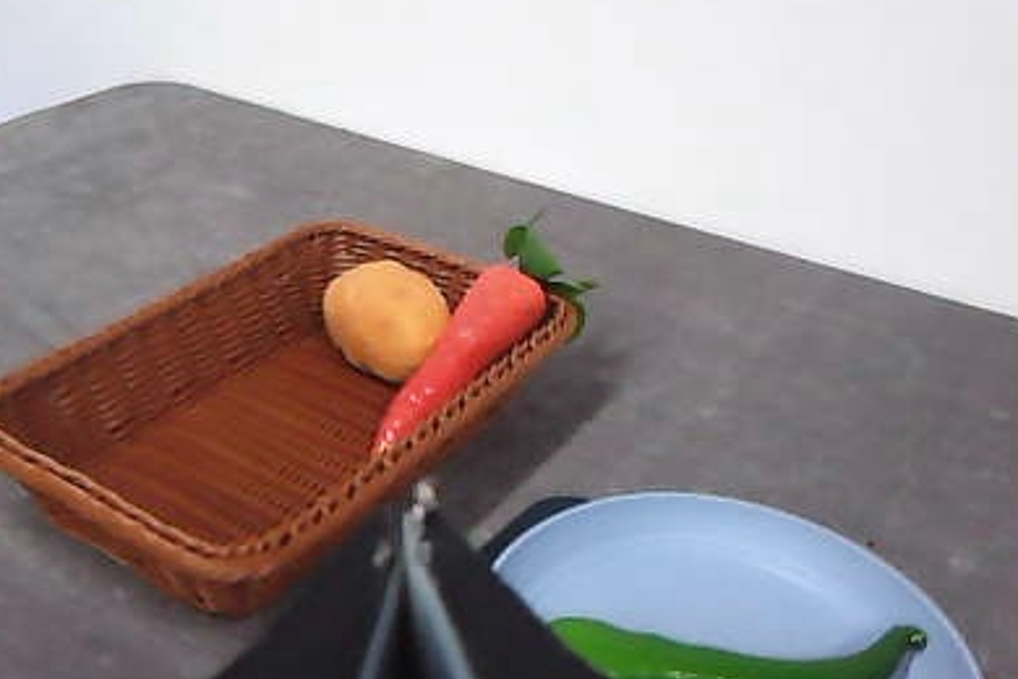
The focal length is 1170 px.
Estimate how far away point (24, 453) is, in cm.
51.4
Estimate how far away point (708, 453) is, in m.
0.627
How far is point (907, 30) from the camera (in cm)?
72.6
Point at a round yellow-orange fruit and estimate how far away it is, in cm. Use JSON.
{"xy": [385, 319], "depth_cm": 62.9}
